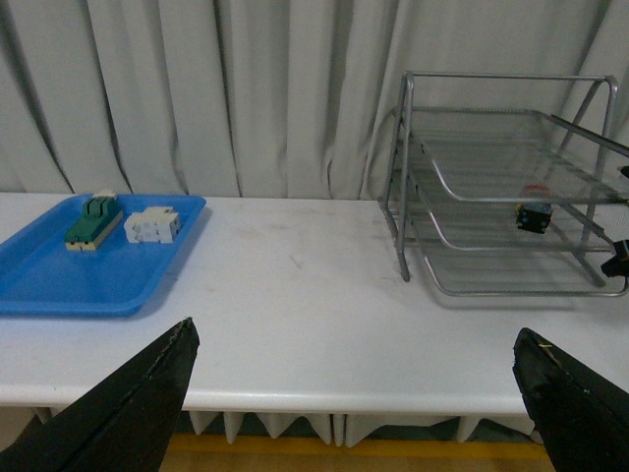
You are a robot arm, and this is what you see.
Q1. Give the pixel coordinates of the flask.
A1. No flask in view, so I can't say.

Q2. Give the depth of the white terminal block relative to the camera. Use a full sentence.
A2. The white terminal block is at a depth of 24.3 inches.

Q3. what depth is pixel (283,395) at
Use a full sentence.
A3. The camera's distance to pixel (283,395) comes out to 15.3 inches.

